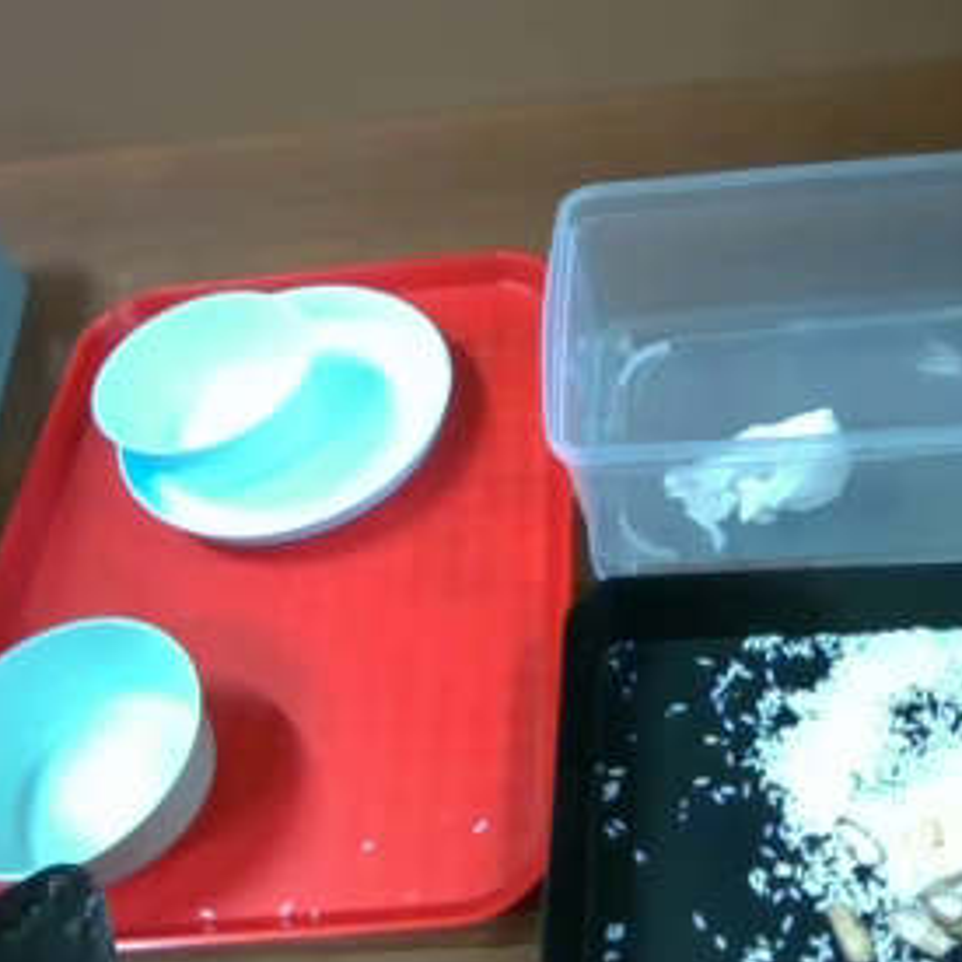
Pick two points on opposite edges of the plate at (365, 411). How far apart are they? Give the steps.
Real size ≈ 17.2 cm
Opposite edges: (190, 534), (426, 321)
Size in pixels = sqrt((426 - 190)^2 + (534 - 321)^2) = 318 px
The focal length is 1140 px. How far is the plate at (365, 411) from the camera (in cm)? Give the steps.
Depth = focal length * real size / size in pixels = 1140 * 17.2 / 318 = 61.7 cm
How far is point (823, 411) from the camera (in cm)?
60.3
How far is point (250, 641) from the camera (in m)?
0.548
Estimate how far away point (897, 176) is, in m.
0.564
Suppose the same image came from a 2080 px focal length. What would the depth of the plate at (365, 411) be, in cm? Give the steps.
Depth = focal length * real size / size in pixels = 2080 * 17.2 / 318 = 112.5 cm
